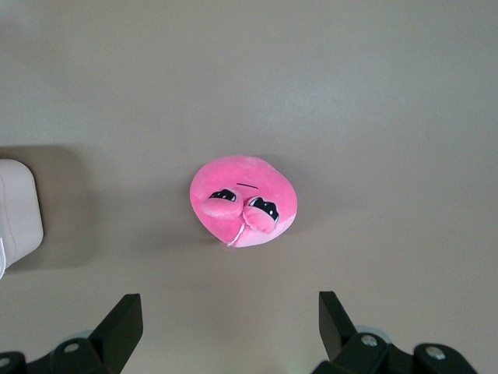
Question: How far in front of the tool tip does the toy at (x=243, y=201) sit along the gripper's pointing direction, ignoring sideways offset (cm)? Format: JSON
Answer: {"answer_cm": 28.6}

